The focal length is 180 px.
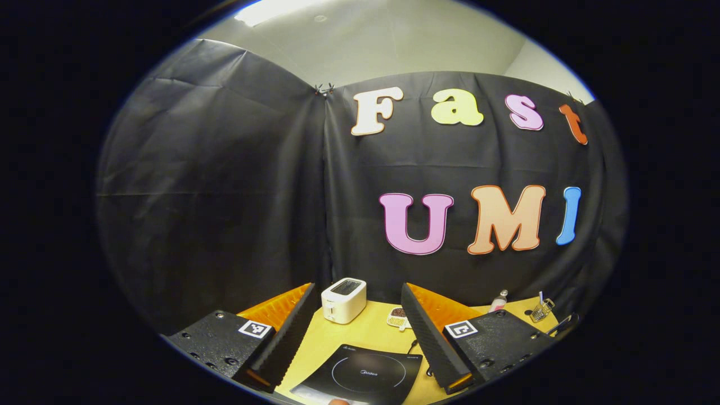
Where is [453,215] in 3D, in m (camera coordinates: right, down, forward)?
(0.369, 0.044, 0.641)

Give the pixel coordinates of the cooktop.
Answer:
(363, 374)

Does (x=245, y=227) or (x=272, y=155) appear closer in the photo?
(x=245, y=227)

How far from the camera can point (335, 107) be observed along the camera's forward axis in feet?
3.222

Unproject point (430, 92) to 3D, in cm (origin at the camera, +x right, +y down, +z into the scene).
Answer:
(36.5, -66.3, 70.7)

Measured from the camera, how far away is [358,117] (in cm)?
88.4

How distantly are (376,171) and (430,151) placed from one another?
0.260 m

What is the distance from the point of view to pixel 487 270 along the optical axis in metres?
0.563

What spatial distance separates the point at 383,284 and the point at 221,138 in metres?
0.964

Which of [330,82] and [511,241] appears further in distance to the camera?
[330,82]

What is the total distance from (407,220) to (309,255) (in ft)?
1.532

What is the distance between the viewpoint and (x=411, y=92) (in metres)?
0.754

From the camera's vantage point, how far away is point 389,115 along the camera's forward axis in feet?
2.620

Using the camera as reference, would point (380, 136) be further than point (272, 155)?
Yes

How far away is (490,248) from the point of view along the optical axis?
0.556m

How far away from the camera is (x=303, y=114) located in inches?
32.56

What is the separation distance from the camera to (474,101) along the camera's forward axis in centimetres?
60.2

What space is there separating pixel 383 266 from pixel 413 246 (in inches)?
7.05
